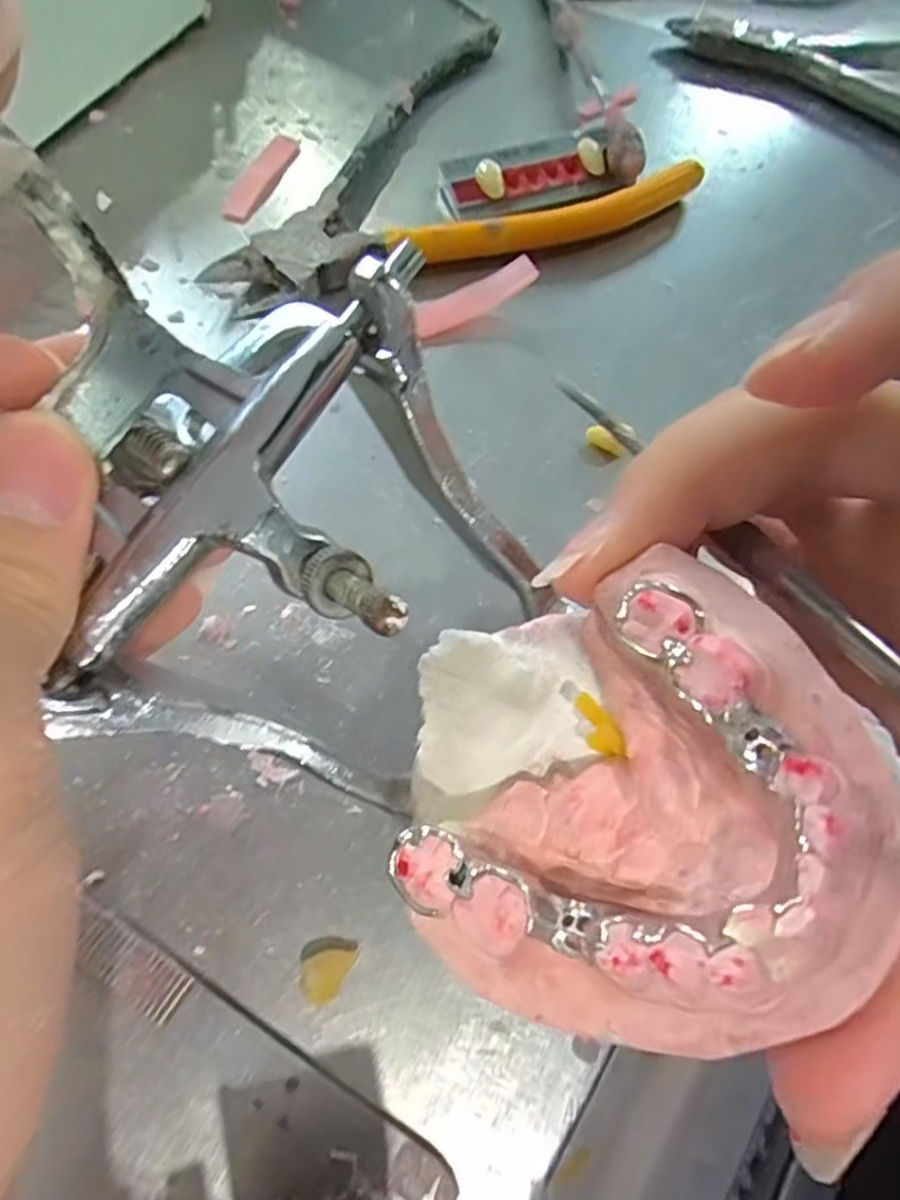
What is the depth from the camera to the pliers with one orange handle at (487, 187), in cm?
22.7
